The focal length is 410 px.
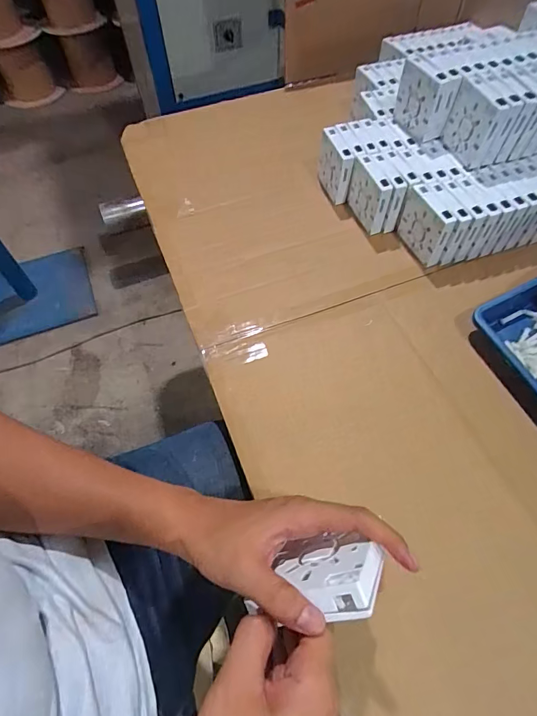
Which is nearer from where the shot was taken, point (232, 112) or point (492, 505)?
point (492, 505)

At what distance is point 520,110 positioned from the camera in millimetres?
544

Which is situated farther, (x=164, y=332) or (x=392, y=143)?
(x=164, y=332)

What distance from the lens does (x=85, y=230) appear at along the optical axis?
69.69 inches

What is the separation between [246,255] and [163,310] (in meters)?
0.945

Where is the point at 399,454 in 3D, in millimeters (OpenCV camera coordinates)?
(150, 110, 468)

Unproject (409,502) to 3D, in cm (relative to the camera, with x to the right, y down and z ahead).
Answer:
(15.3, 15.7, 44.5)

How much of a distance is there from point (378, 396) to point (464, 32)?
0.810 meters

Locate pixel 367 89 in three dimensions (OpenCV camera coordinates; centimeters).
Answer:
(17.5, -47.3, 72.4)

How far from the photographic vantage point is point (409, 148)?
2.098 ft

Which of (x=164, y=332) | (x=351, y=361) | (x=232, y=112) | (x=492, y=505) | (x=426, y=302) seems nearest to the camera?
(x=492, y=505)

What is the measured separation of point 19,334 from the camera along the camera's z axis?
4.903 feet

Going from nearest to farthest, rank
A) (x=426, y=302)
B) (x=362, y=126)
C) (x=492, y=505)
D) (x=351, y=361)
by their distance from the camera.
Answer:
1. (x=492, y=505)
2. (x=351, y=361)
3. (x=426, y=302)
4. (x=362, y=126)

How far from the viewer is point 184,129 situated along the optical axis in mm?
863

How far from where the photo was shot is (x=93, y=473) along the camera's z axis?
1.104ft

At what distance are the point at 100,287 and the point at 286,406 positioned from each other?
51.72 inches

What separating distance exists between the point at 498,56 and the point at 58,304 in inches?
58.08

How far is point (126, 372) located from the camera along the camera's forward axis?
1401mm

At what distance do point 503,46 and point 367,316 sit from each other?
0.460 metres

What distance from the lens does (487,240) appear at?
60.0cm

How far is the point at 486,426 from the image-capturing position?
466mm

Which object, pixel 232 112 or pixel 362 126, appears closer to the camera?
pixel 362 126

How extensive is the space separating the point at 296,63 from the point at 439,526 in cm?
110.1
